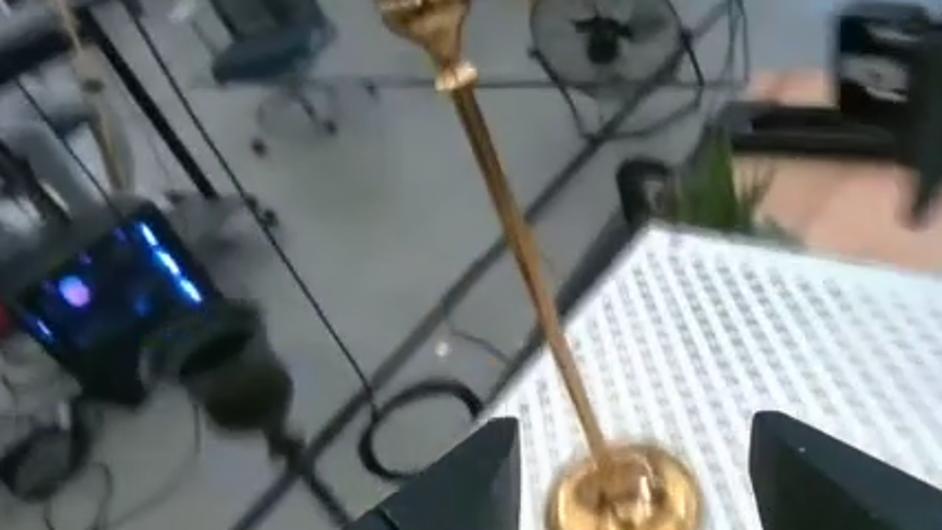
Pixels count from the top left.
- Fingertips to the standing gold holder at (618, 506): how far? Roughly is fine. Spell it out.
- twenty centimetres
